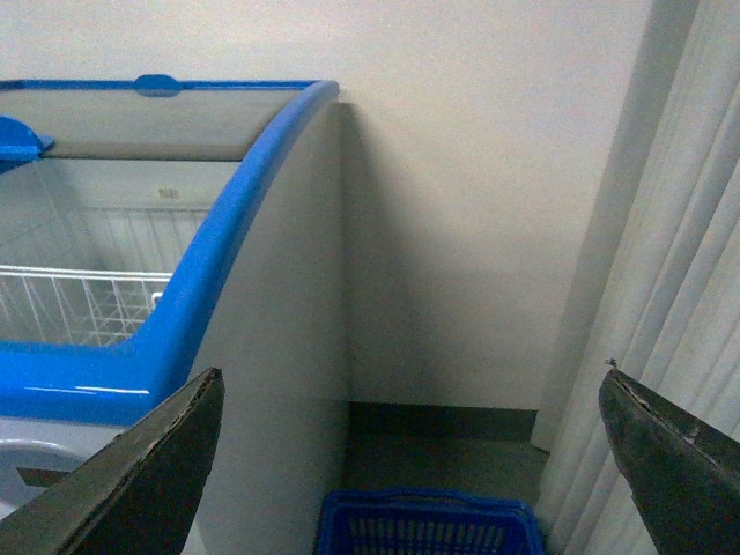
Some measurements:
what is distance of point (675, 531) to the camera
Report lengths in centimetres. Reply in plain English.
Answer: Point (675, 531) appears at a camera distance of 7.9 cm.
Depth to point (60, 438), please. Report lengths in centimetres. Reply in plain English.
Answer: Point (60, 438) is at a depth of 25.6 cm.
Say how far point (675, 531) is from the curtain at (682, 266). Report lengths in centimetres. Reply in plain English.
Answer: The curtain at (682, 266) lies at a distance from point (675, 531) of about 50.6 cm.
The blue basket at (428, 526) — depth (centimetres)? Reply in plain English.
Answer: The z-distance from the camera to the blue basket at (428, 526) is 75.6 cm.
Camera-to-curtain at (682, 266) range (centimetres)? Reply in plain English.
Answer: Judging by eye, the curtain at (682, 266) is 49.3 cm from the camera.
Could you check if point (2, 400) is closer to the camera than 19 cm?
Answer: Nope.
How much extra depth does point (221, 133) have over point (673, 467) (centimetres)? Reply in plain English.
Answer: The difference in camera distance, point (221, 133) minus point (673, 467), is 42.6 cm.
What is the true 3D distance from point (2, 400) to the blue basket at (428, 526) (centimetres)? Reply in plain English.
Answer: The actual distance between point (2, 400) and the blue basket at (428, 526) is close to 68.3 cm.
